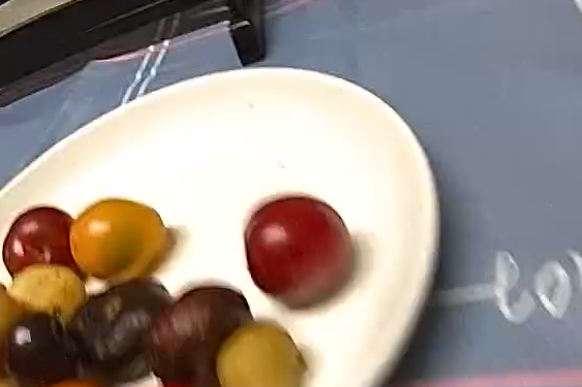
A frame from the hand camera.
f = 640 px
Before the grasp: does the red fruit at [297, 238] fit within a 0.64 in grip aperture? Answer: No
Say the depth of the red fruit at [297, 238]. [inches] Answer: 8.5 in
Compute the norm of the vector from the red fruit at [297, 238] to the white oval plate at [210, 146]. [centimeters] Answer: 12.7 cm
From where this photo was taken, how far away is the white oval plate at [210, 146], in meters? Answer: 0.324 m
